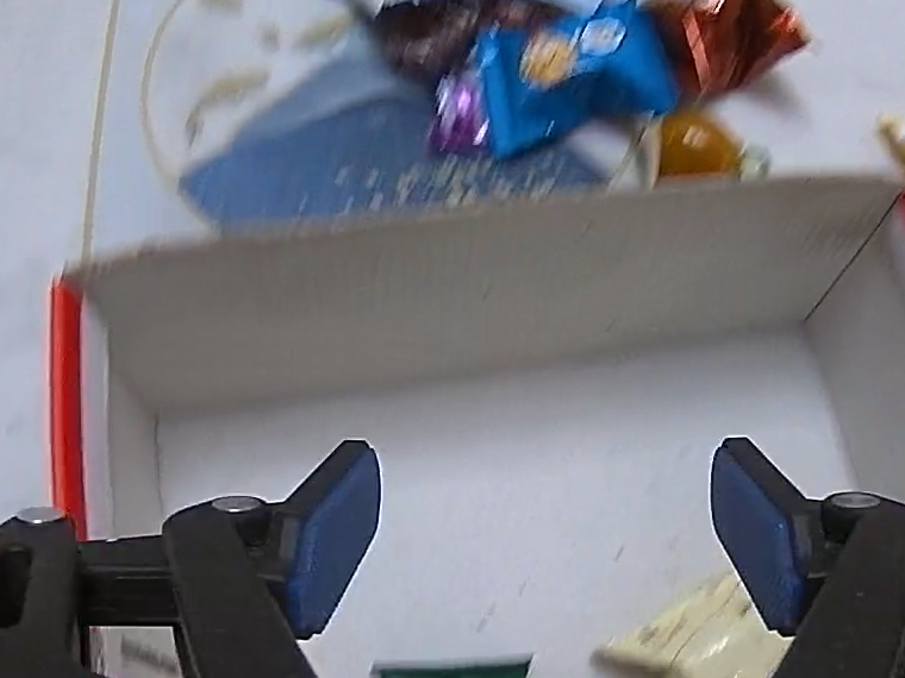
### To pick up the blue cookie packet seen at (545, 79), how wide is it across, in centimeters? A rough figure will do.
5

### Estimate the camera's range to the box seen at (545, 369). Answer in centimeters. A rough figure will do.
36

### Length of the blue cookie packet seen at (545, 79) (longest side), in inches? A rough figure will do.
3

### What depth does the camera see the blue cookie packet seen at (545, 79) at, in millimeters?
397

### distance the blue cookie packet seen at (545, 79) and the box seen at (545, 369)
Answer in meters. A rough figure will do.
0.13

